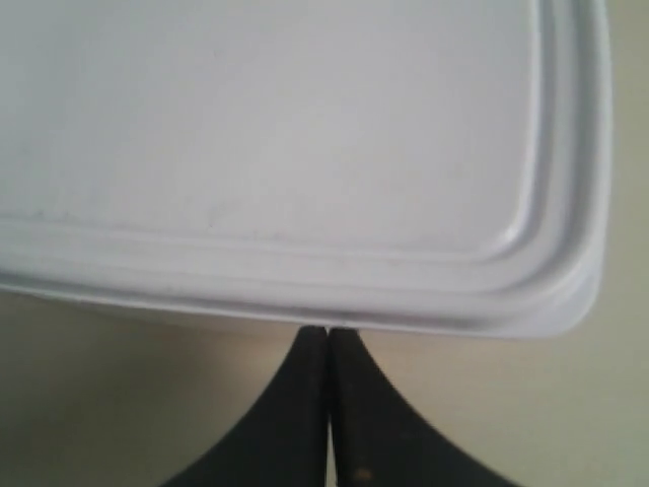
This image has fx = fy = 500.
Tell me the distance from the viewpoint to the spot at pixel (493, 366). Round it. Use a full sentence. The distance between the lens and the spot at pixel (493, 366) is 6 inches.
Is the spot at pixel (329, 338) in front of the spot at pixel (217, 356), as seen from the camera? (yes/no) yes
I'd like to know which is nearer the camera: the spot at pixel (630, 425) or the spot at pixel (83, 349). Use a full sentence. Comparing the spot at pixel (630, 425) and the spot at pixel (83, 349), the smaller distance from the camera belongs to the spot at pixel (630, 425).
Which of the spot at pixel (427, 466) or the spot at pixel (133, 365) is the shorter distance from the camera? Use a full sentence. Comparing the spot at pixel (427, 466) with the spot at pixel (133, 365), the nearer to the camera is the spot at pixel (427, 466).
